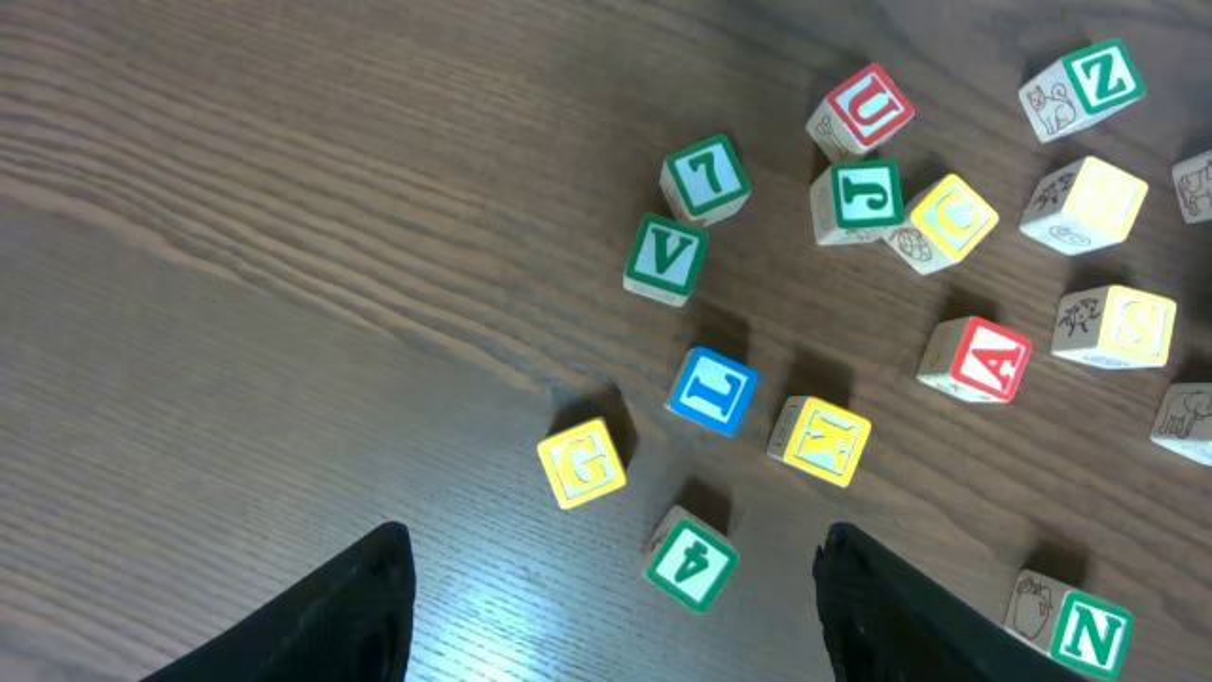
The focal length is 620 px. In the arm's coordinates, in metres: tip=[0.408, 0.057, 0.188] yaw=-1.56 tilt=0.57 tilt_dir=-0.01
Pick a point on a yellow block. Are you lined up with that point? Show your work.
Yellow block: pixel (582, 465)
Going straight down, the gripper lands at: (600, 466)
Gap right in the image ≈ -0.008 m
Gap up in the image ≈ 0.001 m
Image right, in the arm's axes = (cos(yaw), sin(yaw)) = (cos(-1.56), sin(-1.56)) = (0.011, -1.000)
Image up, in the arm's axes = (-sin(yaw), cos(yaw)) = (1.000, 0.011)
Move = gap right × image right + gap up × image up = -0.008 × (0.011, -1.000) + 0.001 × (1.000, 0.011) = (0.001, 0.008) m
Goal = tip + move = (0.408, 0.057) + (0.001, 0.008) = (0.409, 0.065) m
Distance to move = √(0.001² + 0.008²) = 0.008 m
Lined up (within 0.02 m)? 0.008 < 0.02, so yes
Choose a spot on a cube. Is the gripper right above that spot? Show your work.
Cube: pixel (1087, 86)
Going straight down, the gripper lands at: (600, 466)
Gap right in the image ≈ 0.216 m
Gap up in the image ≈ 0.170 m
Image right, in the arm's axes = (cos(yaw), sin(yaw)) = (cos(-1.56), sin(-1.56)) = (0.011, -1.000)
Image up, in the arm's axes = (-sin(yaw), cos(yaw)) = (1.000, 0.011)
Move = gap right × image right + gap up × image up = 0.216 × (0.011, -1.000) + 0.170 × (1.000, 0.011) = (0.172, -0.214) m
Goal = tip + move = (0.408, 0.057) + (0.172, -0.214) = (0.580, -0.157) m
Distance to move = √(0.172² + (-0.214)²) = 0.275 m
Lined up (within 0.02 m)? 0.275 ≥ 0.02, so no
